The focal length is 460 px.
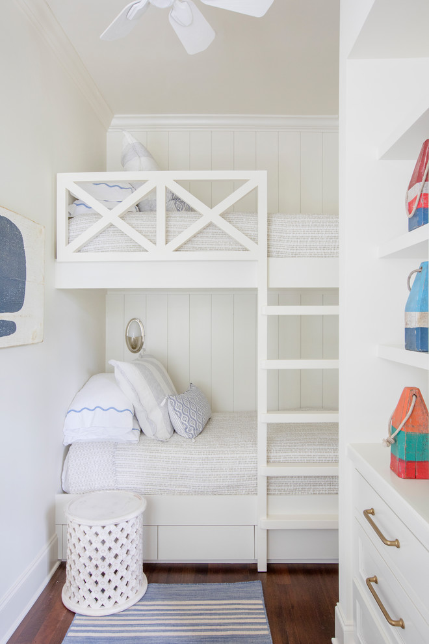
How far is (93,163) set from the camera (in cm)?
296

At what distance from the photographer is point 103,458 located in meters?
2.31

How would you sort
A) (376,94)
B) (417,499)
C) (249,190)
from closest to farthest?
(417,499) < (376,94) < (249,190)

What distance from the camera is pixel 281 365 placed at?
2178mm

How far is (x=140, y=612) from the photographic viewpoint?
1.88m

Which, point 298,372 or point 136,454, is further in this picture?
point 298,372

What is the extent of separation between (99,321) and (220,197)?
4.01ft

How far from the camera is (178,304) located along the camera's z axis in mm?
3287

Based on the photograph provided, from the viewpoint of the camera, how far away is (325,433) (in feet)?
8.06

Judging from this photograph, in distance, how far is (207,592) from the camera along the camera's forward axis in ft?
6.66

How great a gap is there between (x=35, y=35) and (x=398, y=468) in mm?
2227

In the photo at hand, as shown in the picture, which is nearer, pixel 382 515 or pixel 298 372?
pixel 382 515

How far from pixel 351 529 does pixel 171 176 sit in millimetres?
1723

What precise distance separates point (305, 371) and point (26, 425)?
6.51 ft

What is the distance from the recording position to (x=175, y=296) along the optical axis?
3285 mm

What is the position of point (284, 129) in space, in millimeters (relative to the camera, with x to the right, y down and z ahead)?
(496, -1362, 3262)

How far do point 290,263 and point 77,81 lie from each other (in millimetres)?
1575

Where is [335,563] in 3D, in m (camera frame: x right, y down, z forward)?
(0.60, 1.20, 2.29)

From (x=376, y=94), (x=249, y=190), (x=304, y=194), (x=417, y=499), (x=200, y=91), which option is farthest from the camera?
(x=304, y=194)

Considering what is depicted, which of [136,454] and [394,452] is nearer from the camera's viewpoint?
[394,452]

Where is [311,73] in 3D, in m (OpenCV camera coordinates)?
(0.54, -1.40, 2.60)

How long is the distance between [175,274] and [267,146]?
1.54m

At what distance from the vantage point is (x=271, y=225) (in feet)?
7.41
